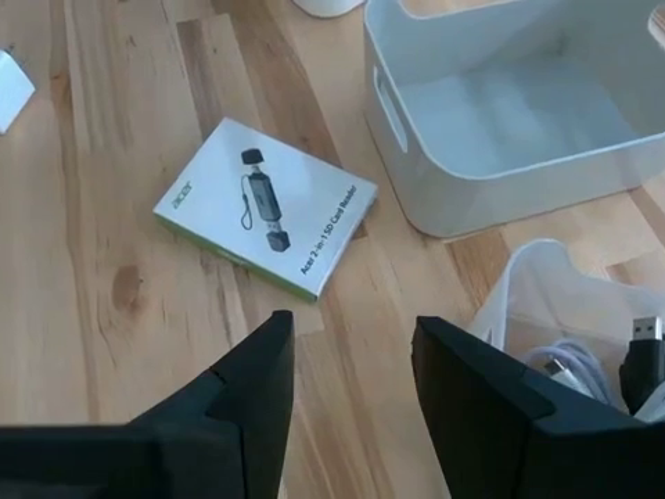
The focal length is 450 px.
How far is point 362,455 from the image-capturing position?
9.20 inches

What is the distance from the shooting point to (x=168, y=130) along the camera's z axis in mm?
314

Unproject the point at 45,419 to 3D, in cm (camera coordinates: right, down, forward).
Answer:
(-15.5, 9.2, 23.3)

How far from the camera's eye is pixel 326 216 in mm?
272

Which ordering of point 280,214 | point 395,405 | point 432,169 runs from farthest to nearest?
1. point 280,214
2. point 395,405
3. point 432,169

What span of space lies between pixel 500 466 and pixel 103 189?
29.7cm

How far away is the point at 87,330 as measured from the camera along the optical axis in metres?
0.254

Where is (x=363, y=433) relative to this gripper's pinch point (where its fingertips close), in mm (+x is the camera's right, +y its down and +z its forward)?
(10, 78, 129)

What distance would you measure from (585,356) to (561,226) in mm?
91

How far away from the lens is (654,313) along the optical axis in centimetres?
24.6

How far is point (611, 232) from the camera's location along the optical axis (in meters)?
0.292

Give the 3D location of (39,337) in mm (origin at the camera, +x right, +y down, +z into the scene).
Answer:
(-170, 51, 251)

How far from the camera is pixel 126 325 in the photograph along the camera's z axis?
0.256 meters

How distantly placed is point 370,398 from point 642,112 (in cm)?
26.7

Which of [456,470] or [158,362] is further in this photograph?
[158,362]

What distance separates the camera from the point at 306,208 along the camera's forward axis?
0.274 metres

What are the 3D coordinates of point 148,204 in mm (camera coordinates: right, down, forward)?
(-121, -30, 290)

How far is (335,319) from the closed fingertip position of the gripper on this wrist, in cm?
15.5

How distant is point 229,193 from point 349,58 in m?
0.154

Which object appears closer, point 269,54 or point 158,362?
point 158,362

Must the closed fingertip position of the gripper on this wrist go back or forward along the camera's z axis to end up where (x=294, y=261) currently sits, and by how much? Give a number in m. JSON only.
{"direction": "forward", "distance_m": 0.151}

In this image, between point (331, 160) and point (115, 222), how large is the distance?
0.485 ft

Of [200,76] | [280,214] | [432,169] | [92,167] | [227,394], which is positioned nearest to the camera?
[227,394]

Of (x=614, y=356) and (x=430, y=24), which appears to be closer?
(x=614, y=356)

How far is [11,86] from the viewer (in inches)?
11.81

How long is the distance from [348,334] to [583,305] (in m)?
0.135

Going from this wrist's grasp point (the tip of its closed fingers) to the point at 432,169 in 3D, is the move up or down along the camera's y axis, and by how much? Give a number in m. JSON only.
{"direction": "up", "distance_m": 0.058}
